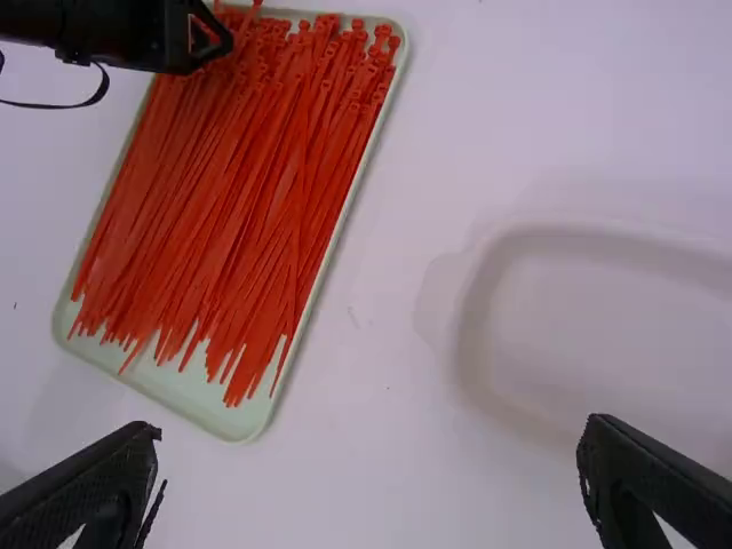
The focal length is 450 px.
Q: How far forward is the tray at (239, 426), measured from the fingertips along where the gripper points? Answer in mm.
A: 201
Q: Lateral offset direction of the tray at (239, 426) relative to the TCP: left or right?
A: left
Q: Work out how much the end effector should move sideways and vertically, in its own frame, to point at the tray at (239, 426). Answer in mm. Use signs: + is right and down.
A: [-104, 190]
